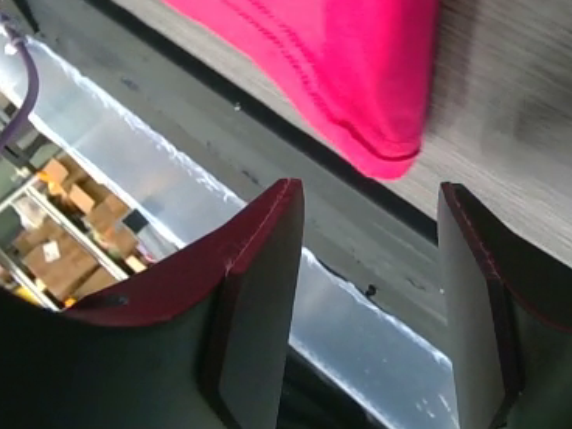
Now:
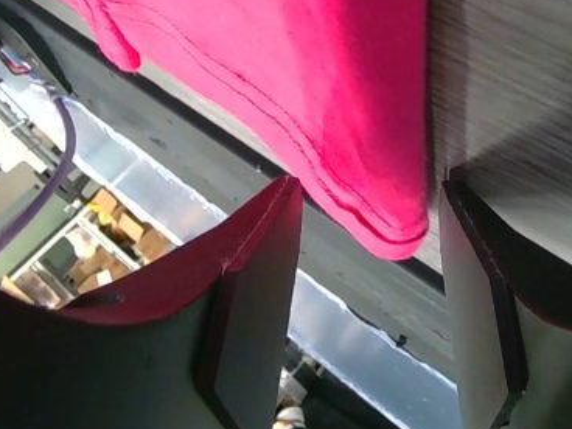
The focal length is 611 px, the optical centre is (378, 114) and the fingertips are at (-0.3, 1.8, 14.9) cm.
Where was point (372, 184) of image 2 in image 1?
[374, 92]
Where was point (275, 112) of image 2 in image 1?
[271, 25]
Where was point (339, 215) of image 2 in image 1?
[330, 131]
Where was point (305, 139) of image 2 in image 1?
[301, 52]
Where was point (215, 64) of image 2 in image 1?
out of view
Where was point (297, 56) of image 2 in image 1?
out of view
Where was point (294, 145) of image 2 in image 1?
[288, 60]
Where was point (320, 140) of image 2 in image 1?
[318, 52]
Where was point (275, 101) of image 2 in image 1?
[272, 13]
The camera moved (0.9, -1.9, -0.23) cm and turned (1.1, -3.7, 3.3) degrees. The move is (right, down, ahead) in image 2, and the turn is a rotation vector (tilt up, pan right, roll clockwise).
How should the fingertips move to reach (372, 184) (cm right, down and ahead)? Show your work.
Match in image 1: (374, 92)
Lens distortion: small
Corrected for the turn = (374, 92) rotated by (-1.1, 3.7, -3.3) degrees = (413, 103)
Disparity in y = 103 − 184 = -81 px
Pixels from centre = 103 − 114 = -11 px
Depth = (focal length × move down − pixels from centre × move ahead) / disparity = (611 × (-1.9) − (-11) × (-0.23)) / (-81) = (-1160.9 − 2.53) / (-81) = -1163.43 / (-81) = 14.4 cm
Right of the camera = (x − centre x) × depth / focal length = (372 − 378) × 14.4 / 611 = -0.1 cm
Down from the camera = (y − centre y) × depth / focal length = (184 − 114) × 14.4 / 611 = 1.6 cm
From the fingertips = (right, down, depth) − fingertips = (-0.1, 1.6, 14.4) − (-0.3, 1.8, 14.9) = (0.2, -0.2, -0.5) cm
Between the fingers? yes
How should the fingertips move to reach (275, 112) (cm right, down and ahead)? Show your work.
Match in image 1: (271, 25)
Lens distortion: small
Corrected for the turn = (271, 25) rotated by (-1.1, 3.7, -3.3) degrees = (307, 43)
Disparity in y = 43 − 112 = -69 px
Pixels from centre = 43 − 114 = -71 px
Depth = (focal length × move down − pixels from centre × move ahead) / disparity = (611 × (-1.9) − (-71) × (-0.23)) / (-69) = (-1160.9 − 16.33) / (-69) = -1177.23 / (-69) = 17.1 cm
Right of the camera = (x − centre x) × depth / focal length = (275 − 378) × 17.1 / 611 = -2.9 cm
Down from the camera = (y − centre y) × depth / focal length = (112 − 114) × 17.1 / 611 = -0.1 cm
From the fingertips = (right, down, depth) − fingertips = (-2.9, -0.1, 17.1) − (-0.3, 1.8, 14.9) = (-2.6, -1.9, 2.2) cm
Between the fingers? no
